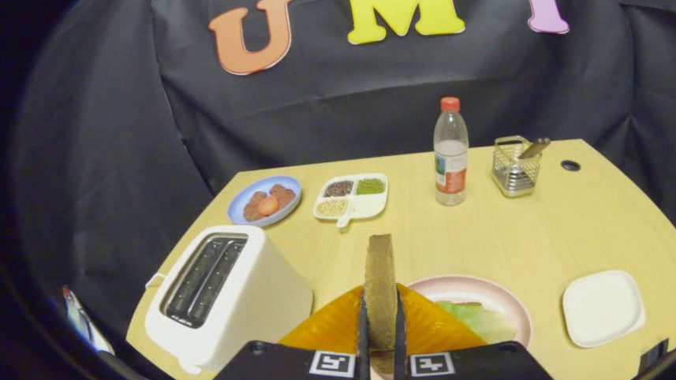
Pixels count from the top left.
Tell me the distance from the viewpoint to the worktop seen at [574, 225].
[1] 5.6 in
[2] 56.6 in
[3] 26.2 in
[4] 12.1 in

4

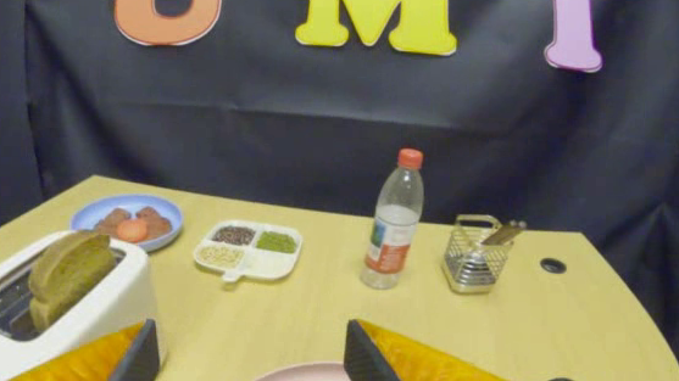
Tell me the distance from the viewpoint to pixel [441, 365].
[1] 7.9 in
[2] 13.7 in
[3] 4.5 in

3

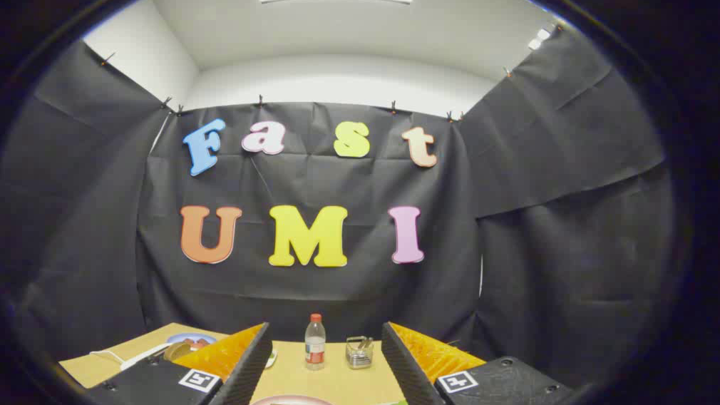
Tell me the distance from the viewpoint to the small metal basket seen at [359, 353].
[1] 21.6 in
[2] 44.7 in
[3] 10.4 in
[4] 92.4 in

1

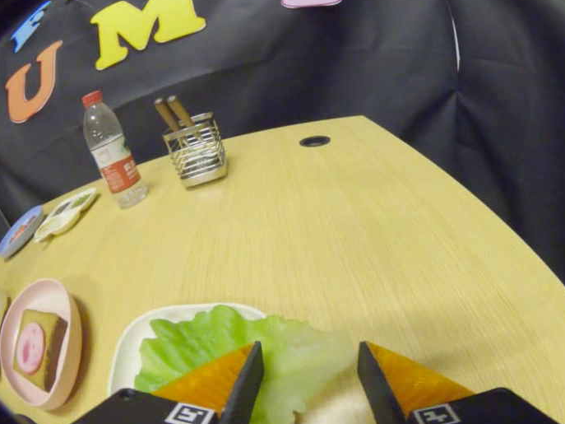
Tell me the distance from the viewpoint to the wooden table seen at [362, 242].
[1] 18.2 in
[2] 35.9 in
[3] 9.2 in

3

